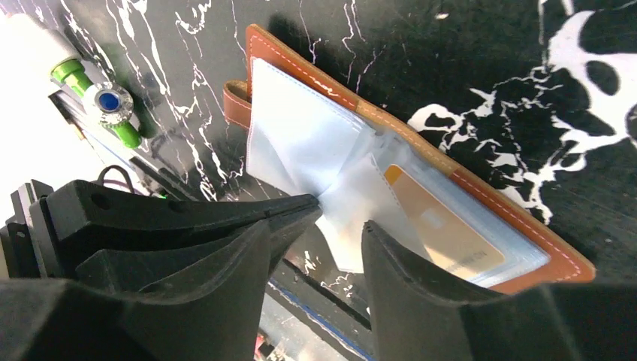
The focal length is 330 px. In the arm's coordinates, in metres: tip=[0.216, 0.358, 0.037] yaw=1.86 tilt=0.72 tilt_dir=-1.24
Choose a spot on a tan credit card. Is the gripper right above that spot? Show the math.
Tan credit card: pixel (463, 253)
Going straight down, the gripper lands at: (344, 195)
Offset right in the image ≈ 0.058 m
Offset up in the image ≈ 0.012 m, ignoring height (the point only appears below the landing spot because of the viewpoint)
Image right, in the arm's axes = (cos(yaw), sin(yaw)) = (cos(1.86), sin(1.86)) = (-0.285, 0.958)
Image up, in the arm's axes = (-sin(yaw), cos(yaw)) = (-0.958, -0.285)
Move = offset right · image right + offset up · image up = 0.058 · (-0.285, 0.958) + 0.012 · (-0.958, -0.285) = (-0.028, 0.052) m
New position = tip + move = (0.216, 0.358) + (-0.028, 0.052) = (0.188, 0.410) m
Distance to move = √((-0.028)² + 0.052²) = 0.059 m
Lined up (within 0.02 m)? 0.059 ≥ 0.02, so no
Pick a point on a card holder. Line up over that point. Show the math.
Card holder: pixel (569, 267)
Going straight down, the gripper lands at: (344, 195)
Offset right in the image ≈ 0.088 m
Offset up in the image ≈ 0.025 m, ignoring height (the point only appears below the landing spot because of the viewpoint)
Image right, in the arm's axes = (cos(yaw), sin(yaw)) = (cos(1.86), sin(1.86)) = (-0.285, 0.958)
Image up, in the arm's axes = (-sin(yaw), cos(yaw)) = (-0.958, -0.285)
Move = offset right · image right + offset up · image up = 0.088 · (-0.285, 0.958) + 0.025 · (-0.958, -0.285) = (-0.049, 0.077) m
New position = tip + move = (0.216, 0.358) + (-0.049, 0.077) = (0.167, 0.435) m
Distance to move = √((-0.049)² + 0.077²) = 0.091 m
Lined up to begin with (within 0.02 m)? 0.091 ≥ 0.02, so no
